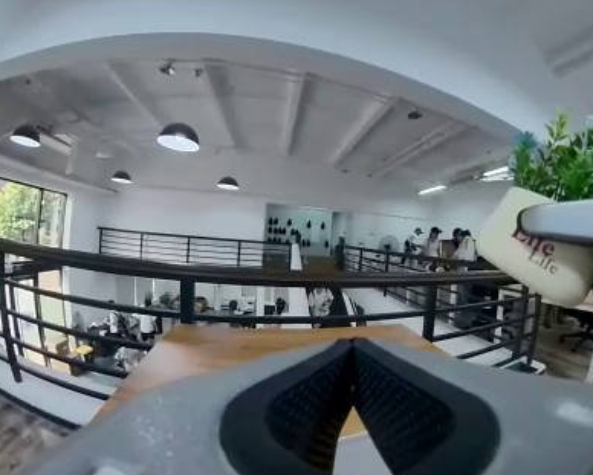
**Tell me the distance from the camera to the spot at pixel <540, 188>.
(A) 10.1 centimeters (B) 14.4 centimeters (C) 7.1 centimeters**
B

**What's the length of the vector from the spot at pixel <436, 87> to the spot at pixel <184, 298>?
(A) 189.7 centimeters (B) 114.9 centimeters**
A

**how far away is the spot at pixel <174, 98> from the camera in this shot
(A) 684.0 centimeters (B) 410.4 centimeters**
B

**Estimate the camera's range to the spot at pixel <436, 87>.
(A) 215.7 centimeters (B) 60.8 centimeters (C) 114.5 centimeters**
C

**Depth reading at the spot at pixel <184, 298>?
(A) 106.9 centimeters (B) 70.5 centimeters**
A

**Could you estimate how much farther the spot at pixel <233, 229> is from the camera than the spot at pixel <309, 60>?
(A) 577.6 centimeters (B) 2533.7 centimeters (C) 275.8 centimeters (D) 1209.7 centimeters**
A

